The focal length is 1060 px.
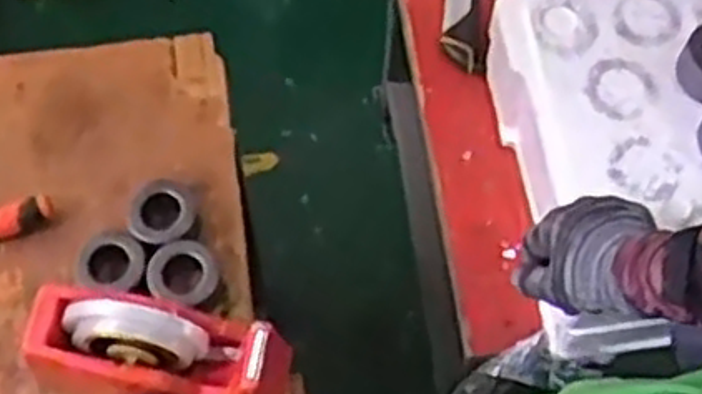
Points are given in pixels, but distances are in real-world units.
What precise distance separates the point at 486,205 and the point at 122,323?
0.325 meters

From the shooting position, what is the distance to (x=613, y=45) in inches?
34.18

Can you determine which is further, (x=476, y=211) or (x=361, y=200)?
(x=361, y=200)

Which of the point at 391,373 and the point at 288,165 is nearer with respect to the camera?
the point at 391,373

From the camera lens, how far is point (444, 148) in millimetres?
953

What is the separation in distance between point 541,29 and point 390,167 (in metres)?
0.827

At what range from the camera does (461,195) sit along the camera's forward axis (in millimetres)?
925

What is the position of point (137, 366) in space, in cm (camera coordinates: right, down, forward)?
(-16.5, 13.1, 82.6)

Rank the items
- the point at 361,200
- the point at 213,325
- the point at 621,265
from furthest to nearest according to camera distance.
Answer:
the point at 361,200 → the point at 213,325 → the point at 621,265

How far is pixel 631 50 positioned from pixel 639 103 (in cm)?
5.1

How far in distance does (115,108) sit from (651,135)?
0.483m

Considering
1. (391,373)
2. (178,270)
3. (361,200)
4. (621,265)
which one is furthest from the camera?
(361,200)

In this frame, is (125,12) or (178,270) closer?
(178,270)

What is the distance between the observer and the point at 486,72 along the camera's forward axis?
956 mm

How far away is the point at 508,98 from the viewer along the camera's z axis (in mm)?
936

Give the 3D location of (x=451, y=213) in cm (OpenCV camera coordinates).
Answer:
(8.7, 1.4, 91.5)

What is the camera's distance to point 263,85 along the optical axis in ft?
5.530

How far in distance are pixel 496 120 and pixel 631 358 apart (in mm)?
238

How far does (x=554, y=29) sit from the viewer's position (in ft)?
2.844

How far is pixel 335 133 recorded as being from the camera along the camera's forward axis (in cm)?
169.6

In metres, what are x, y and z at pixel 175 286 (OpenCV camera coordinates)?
(-0.155, 0.079, 0.941)

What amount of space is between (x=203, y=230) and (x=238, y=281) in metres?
0.057

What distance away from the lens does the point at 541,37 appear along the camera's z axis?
858 mm
